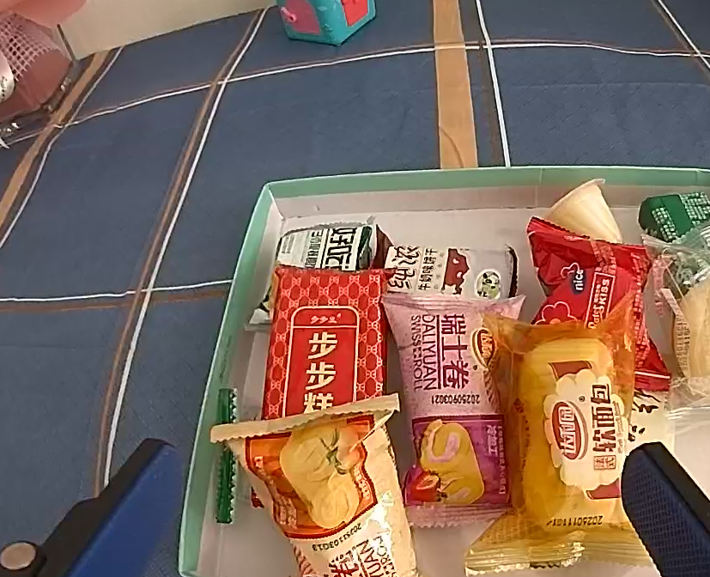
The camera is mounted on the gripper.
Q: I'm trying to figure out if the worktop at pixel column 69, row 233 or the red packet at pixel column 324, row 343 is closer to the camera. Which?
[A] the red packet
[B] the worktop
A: [A]
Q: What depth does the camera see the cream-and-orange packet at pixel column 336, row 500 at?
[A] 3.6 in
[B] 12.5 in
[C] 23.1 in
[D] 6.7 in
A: [D]
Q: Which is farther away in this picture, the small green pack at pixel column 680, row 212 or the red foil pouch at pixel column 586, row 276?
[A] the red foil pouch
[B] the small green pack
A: [B]
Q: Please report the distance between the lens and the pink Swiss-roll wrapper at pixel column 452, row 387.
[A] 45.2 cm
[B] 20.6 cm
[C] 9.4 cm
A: [B]
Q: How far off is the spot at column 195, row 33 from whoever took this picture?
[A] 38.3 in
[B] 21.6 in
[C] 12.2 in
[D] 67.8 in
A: [B]
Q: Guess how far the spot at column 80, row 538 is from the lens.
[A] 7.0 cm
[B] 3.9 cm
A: [A]
